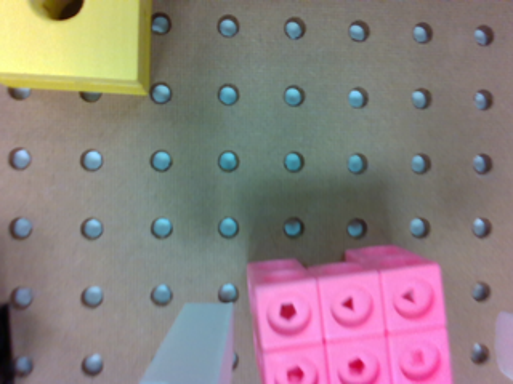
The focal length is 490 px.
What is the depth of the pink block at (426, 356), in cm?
15.8
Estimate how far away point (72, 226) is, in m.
0.184
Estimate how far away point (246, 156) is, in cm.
18.9
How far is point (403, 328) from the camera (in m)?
0.155
